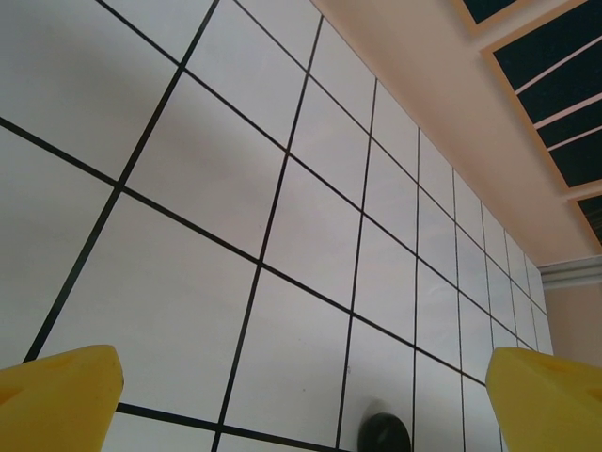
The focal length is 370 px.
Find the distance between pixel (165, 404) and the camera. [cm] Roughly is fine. Looks like 19 centimetres.
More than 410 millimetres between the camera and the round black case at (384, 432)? No
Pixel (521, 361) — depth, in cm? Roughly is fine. 8 centimetres.
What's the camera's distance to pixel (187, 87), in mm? About 247 millimetres from the camera.
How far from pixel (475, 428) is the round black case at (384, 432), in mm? ~204 millimetres
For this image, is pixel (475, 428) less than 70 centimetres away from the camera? Yes
